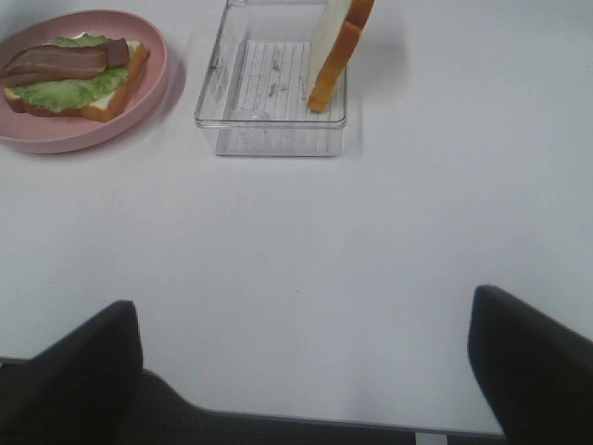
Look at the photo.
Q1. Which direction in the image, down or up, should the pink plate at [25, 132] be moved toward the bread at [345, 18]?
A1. up

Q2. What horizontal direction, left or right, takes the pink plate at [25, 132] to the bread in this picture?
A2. right

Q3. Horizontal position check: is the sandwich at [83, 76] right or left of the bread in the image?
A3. left

